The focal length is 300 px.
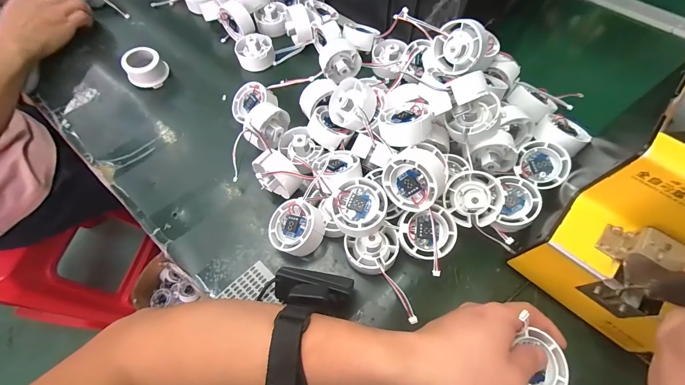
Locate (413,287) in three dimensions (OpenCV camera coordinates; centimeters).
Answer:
(7.0, 9.3, 28.9)

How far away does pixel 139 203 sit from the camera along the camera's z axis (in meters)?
0.335

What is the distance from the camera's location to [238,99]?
0.379m

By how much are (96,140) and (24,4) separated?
0.244 metres

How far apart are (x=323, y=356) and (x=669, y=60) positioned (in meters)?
1.479

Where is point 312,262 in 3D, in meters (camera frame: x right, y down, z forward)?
(-0.032, 0.074, 0.313)

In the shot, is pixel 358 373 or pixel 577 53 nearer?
pixel 358 373

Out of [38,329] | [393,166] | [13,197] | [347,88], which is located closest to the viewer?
[393,166]

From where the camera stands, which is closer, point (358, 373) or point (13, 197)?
point (358, 373)

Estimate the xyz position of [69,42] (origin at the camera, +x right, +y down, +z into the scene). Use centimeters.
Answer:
(-41.9, -23.1, 45.4)

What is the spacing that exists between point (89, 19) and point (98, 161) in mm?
282

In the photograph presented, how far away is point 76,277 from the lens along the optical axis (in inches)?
43.70

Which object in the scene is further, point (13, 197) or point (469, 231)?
point (13, 197)

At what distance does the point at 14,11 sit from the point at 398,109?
21.42 inches

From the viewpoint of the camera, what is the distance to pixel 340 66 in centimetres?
39.8

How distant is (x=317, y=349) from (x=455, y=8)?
395mm

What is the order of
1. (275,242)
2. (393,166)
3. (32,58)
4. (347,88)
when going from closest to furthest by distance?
(393,166), (275,242), (347,88), (32,58)

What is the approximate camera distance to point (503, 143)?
312mm

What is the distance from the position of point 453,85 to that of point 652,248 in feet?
0.626

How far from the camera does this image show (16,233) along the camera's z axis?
0.594 m

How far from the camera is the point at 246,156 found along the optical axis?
33.7cm

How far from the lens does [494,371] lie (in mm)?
196

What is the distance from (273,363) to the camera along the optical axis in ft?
0.686
